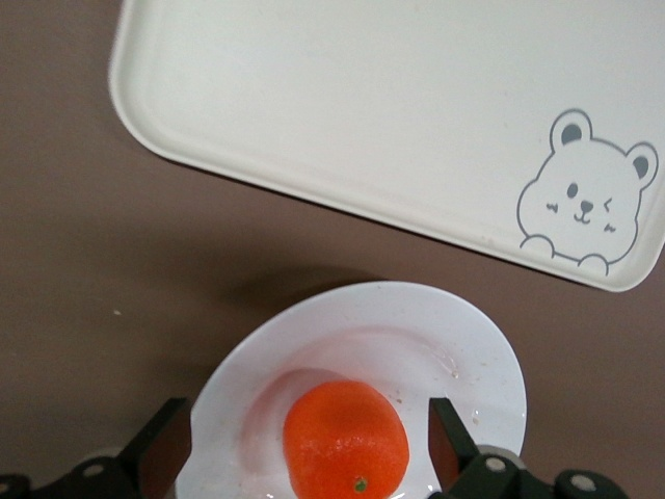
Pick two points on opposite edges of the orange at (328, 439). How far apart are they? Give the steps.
Real span ~ 7.2 cm
Opposite edges: (283, 439), (406, 439)
Apparent span = 406 - 283 = 123 px
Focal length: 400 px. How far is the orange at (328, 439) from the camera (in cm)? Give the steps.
Distance = focal length * real span / apparent span = 400 * 7.2 / 123 = 23.4 cm
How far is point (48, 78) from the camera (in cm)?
19.1
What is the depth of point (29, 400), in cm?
21.9
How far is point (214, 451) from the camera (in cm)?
23.8
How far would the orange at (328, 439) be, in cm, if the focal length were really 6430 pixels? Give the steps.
Distance = focal length * real span / apparent span = 6430 * 7.2 / 123 = 376.4 cm
